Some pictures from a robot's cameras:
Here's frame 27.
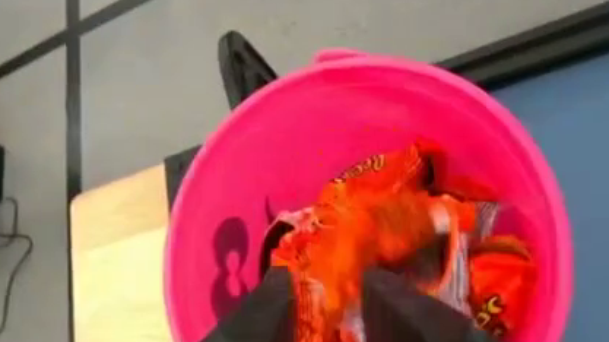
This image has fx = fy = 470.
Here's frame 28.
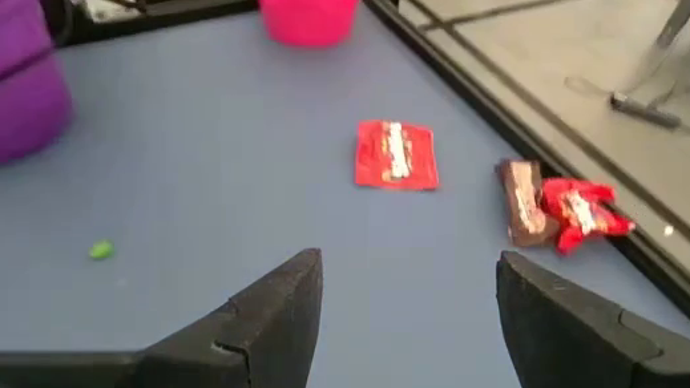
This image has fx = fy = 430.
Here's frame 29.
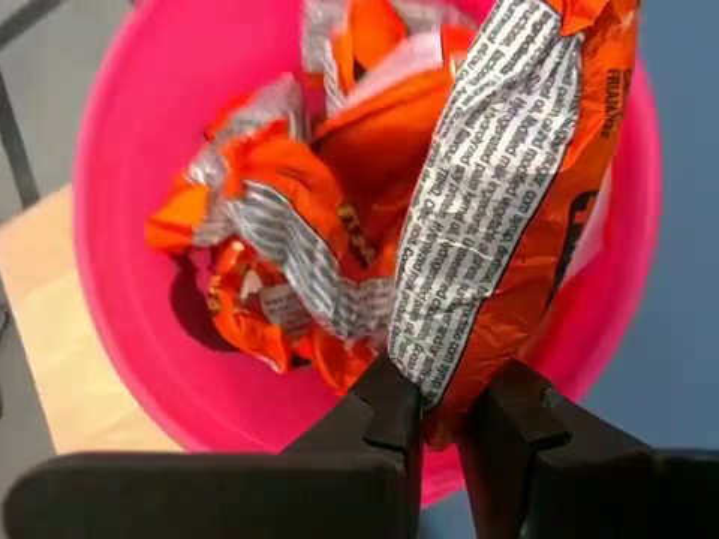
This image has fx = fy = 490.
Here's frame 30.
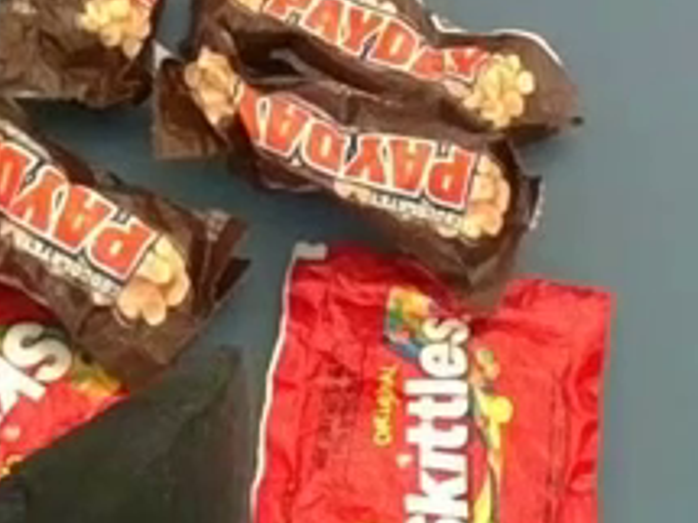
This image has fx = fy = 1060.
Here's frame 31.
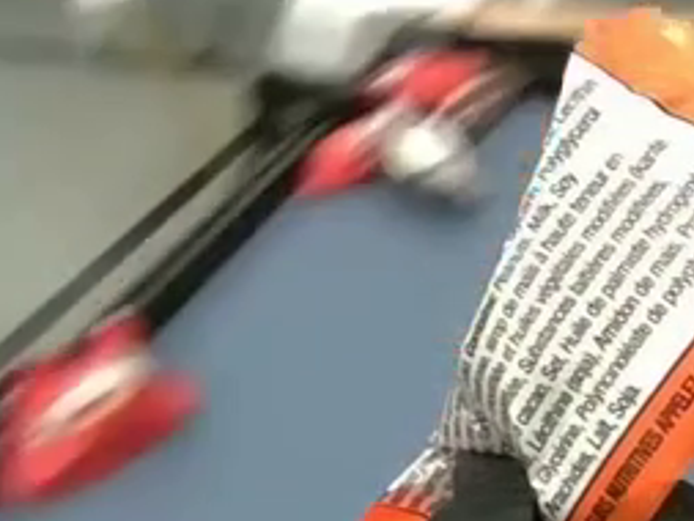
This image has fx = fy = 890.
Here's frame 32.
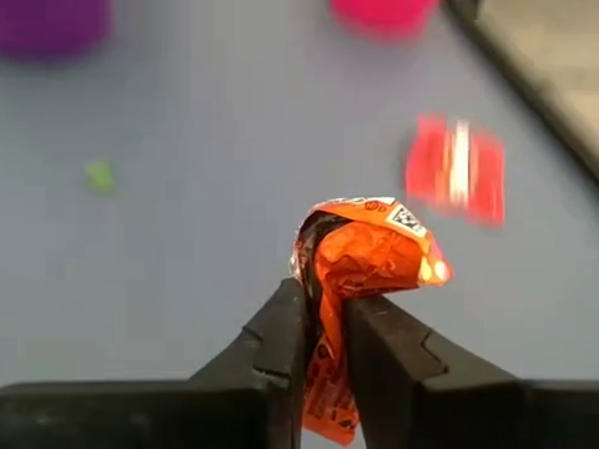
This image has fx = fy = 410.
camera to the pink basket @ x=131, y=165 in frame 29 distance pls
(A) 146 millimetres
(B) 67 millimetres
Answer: (A) 146 millimetres
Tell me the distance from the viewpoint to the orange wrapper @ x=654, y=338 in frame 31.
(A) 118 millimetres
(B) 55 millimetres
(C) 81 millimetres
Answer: (C) 81 millimetres
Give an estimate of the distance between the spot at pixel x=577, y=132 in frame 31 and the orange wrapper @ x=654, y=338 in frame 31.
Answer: 23 millimetres
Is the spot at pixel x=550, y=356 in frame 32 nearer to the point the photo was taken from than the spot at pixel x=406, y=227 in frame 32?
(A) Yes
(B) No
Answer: (B) No
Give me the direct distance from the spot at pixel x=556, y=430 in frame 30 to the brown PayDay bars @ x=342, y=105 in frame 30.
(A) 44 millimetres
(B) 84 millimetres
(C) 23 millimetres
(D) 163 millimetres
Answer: (B) 84 millimetres
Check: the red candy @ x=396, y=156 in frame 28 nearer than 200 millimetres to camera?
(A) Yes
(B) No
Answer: (B) No
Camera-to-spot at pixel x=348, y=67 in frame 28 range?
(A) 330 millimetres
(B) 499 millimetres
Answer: (B) 499 millimetres
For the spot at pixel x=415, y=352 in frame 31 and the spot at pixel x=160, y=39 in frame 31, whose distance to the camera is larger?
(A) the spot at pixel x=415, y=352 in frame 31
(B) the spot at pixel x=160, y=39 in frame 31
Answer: (B) the spot at pixel x=160, y=39 in frame 31
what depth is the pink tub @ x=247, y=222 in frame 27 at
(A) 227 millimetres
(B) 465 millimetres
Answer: (A) 227 millimetres
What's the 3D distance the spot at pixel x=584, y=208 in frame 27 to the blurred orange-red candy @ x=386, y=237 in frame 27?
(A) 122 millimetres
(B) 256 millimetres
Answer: (A) 122 millimetres
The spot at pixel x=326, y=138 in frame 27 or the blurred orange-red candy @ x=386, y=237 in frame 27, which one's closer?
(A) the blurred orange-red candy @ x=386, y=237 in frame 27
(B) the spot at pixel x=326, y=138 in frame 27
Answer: (A) the blurred orange-red candy @ x=386, y=237 in frame 27
